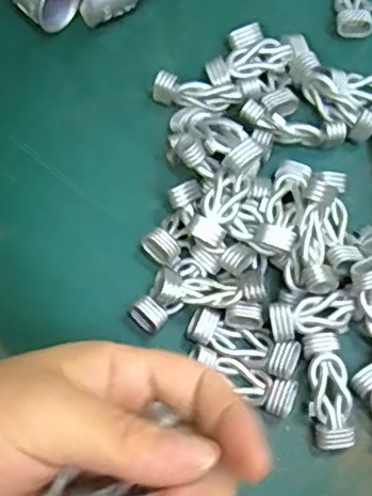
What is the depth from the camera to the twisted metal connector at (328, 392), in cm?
26.0
